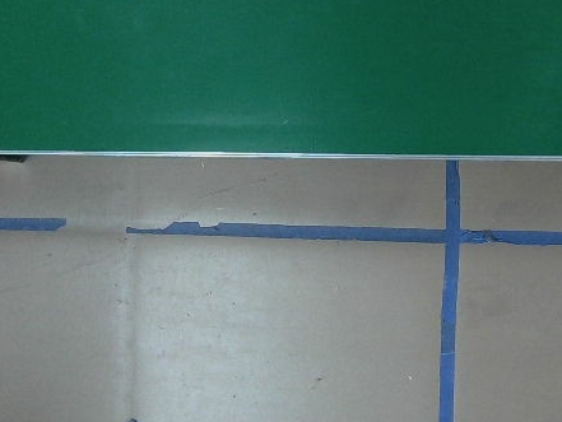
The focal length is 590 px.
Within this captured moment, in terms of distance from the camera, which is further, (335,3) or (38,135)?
(38,135)

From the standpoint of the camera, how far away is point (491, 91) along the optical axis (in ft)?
1.113

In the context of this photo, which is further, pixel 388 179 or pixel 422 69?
pixel 388 179

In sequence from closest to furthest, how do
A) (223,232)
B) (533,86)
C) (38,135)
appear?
(533,86) → (38,135) → (223,232)

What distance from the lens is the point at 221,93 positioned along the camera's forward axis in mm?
378

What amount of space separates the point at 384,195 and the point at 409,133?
0.087 meters

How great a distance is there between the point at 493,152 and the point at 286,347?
214 millimetres

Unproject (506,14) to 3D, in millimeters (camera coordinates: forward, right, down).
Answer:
(338, 132, -115)

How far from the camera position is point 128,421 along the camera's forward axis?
478mm

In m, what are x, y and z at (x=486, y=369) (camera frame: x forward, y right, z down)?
(0.412, 0.148, 0.114)

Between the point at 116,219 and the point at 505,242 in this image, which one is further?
the point at 116,219

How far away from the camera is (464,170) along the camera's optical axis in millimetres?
416

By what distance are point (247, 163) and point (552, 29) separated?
0.755 feet

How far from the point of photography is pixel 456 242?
417 millimetres

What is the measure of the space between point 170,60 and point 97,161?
0.134 meters

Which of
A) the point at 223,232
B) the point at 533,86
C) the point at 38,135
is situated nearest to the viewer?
the point at 533,86

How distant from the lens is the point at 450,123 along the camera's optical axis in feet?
1.131

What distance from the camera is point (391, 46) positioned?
35.3cm

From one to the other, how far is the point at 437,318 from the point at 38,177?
1.095 feet

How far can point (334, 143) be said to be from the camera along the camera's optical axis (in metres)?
0.361

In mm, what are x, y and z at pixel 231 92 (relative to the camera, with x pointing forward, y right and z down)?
(377, -31, -74)

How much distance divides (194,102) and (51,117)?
9.9 cm

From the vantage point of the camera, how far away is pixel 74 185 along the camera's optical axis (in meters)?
0.487
